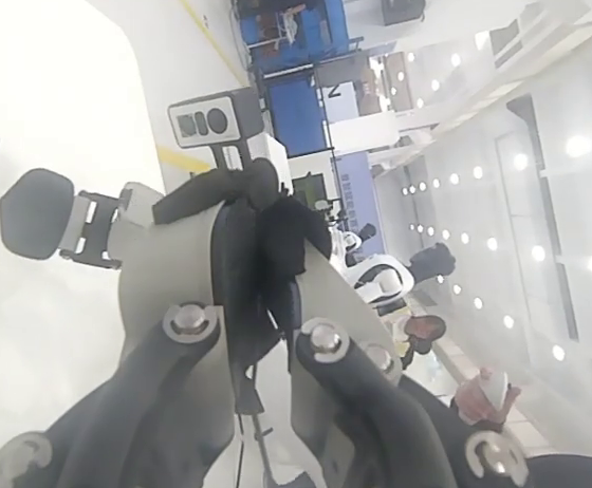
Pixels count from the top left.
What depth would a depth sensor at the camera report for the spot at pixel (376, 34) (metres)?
5.18 metres
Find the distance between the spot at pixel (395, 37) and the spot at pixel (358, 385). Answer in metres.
5.72 metres
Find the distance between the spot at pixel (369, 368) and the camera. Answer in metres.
0.09 metres
